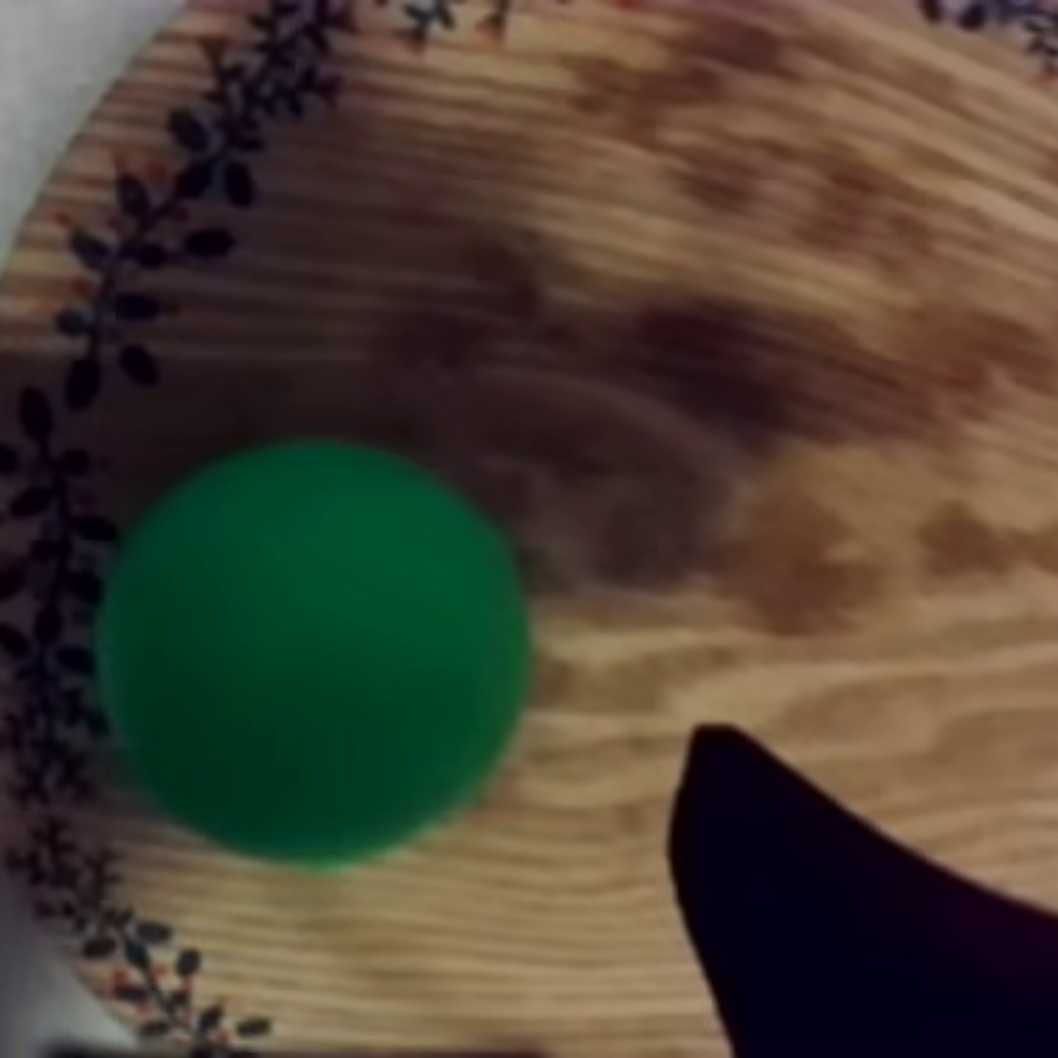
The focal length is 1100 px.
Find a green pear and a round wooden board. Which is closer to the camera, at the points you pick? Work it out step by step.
Green pear: at (310, 651), depth ~ 14.2 cm
Round wooden board: at (806, 370), depth ~ 18.6 cm
Depths: 14.2 < 18.6
Closer to the camera: green pear
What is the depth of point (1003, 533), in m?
0.198
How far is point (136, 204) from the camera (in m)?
0.164
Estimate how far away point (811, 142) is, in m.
0.172
